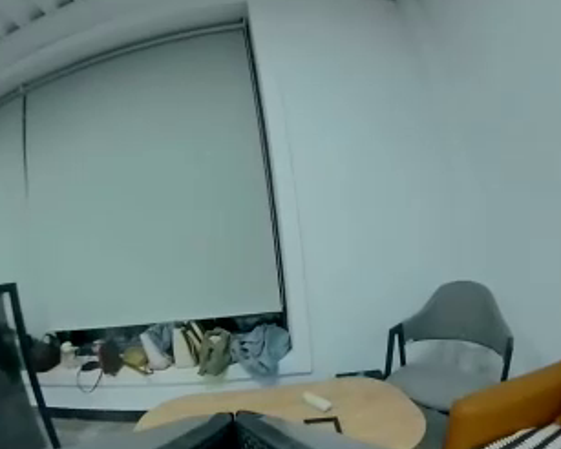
**What depth would a depth sensor at the camera report for the spot at (328, 360)? I need it in metres. Leave out the unit.**
1.48

**what depth is the spot at (410, 103) at
I need it in metres. Leave out the unit.**
1.68

**Between the spot at (46, 48) and the spot at (472, 387), which is nearer the lens?**
spot at (472, 387)

